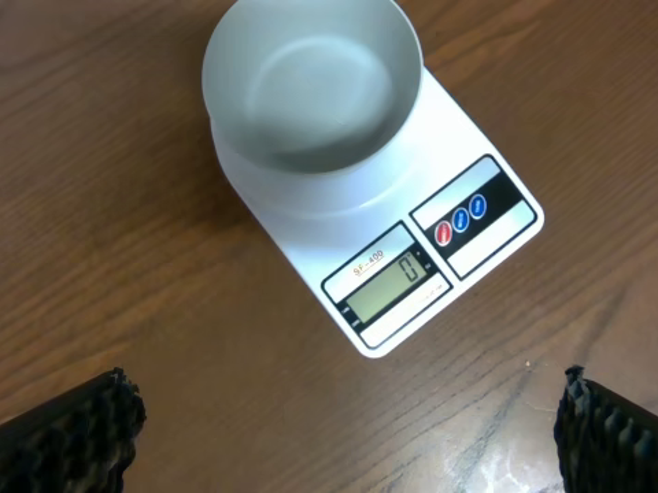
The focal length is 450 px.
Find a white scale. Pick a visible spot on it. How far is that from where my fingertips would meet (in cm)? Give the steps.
Where the fingertips would meet: pixel (347, 404), depth ~ 9.5 cm
White scale: pixel (425, 214), depth ~ 28.8 cm
Forward = object depth - fingertip depth = 28.8 - 9.5 = 19.3 cm
Right of the fingertips ~ 4.9 cm
Down from the fingertips ~ -5.5 cm
Straight-line distance = sqrt(forward**2 + right**2 + down**2) = sqrt(19.3**2 + 4.9**2 + (-5.5)**2) = 20.7 cm
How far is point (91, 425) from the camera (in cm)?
8.2
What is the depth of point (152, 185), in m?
0.320
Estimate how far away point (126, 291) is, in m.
0.310
